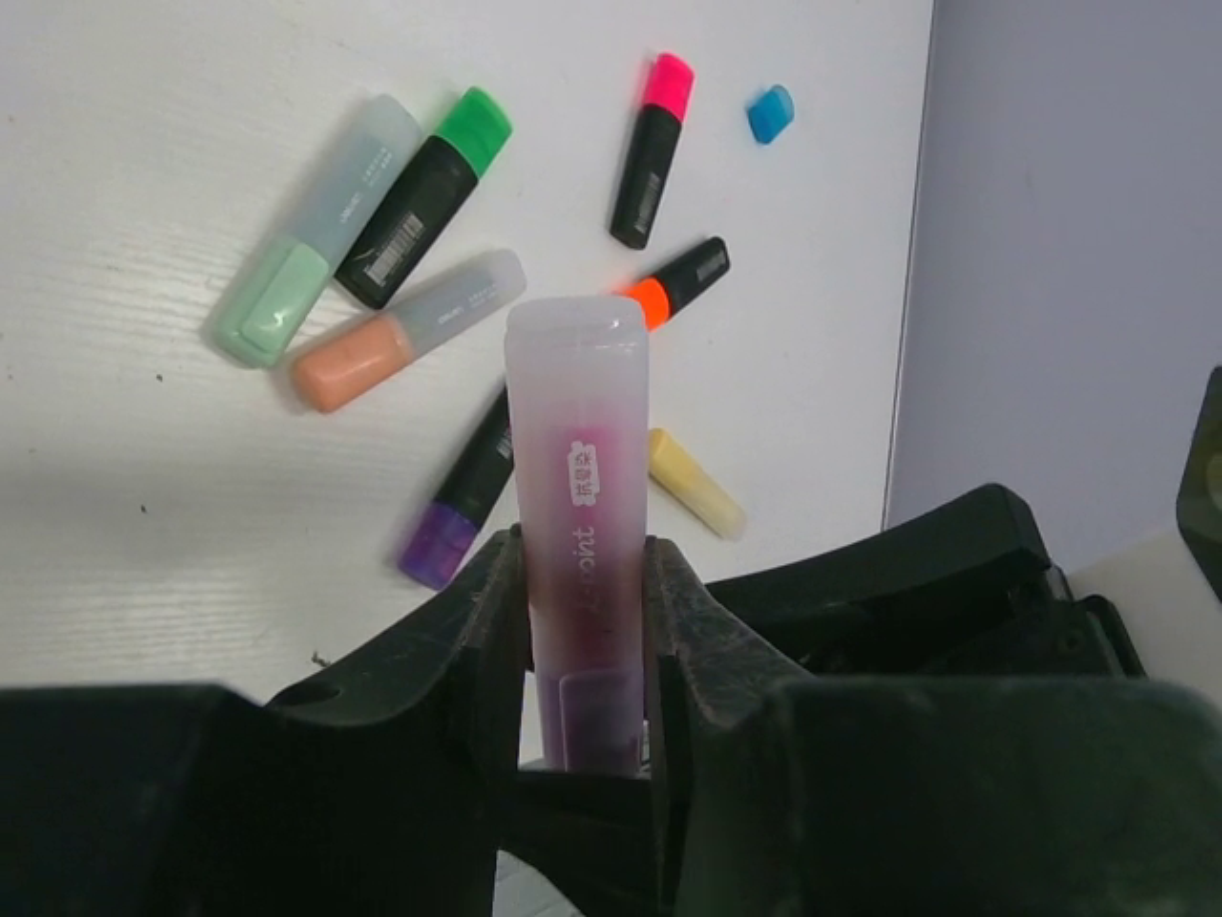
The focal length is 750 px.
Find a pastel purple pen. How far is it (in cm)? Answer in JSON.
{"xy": [575, 352], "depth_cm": 11.6}
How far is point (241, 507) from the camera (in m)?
0.271
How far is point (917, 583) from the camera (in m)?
0.154
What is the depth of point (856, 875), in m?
0.030
